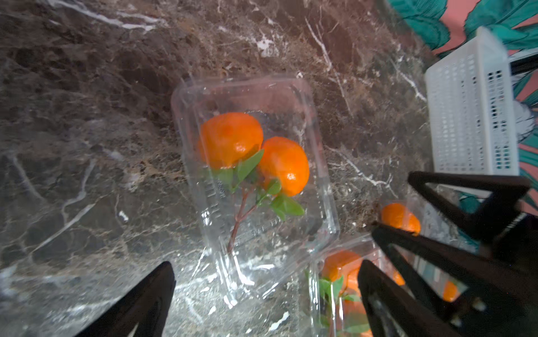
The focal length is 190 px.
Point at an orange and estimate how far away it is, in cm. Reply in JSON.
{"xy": [230, 139], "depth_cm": 15.4}
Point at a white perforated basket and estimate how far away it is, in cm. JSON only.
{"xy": [468, 81], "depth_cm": 39.6}
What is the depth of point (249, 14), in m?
0.236
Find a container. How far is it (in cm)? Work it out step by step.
Pixel: (273, 247)
Opposite edges: (237, 79), (279, 282)
Size in pixels = sqrt((279 - 237)^2 + (282 - 79)^2) = 207 px
Real size: about 24.0 cm
Depth = focal length * real size / size in pixels = 190 * 24.0 / 207 = 22.0 cm
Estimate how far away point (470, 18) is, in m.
0.466
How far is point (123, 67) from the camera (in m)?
0.169
